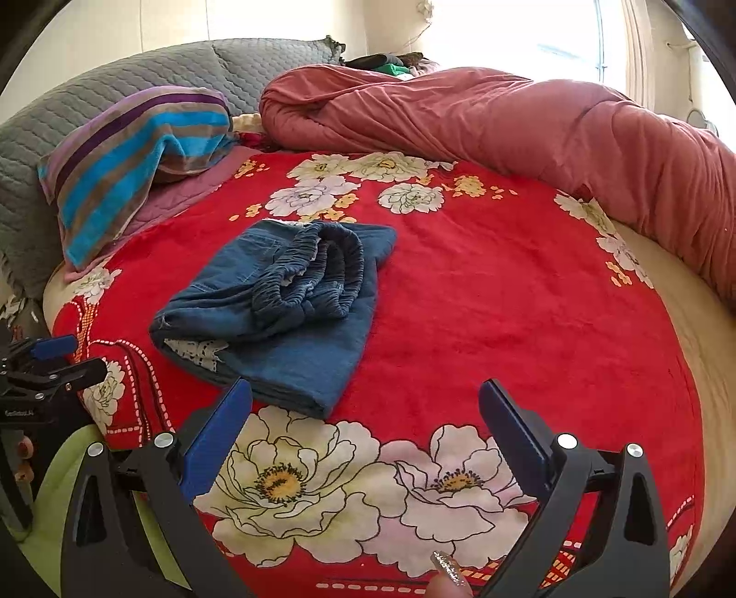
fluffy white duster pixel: Not in view.
distance camera to the surface at (201, 152): 56.6 cm.
distance camera to the pants near (285, 313): 20.3 cm.
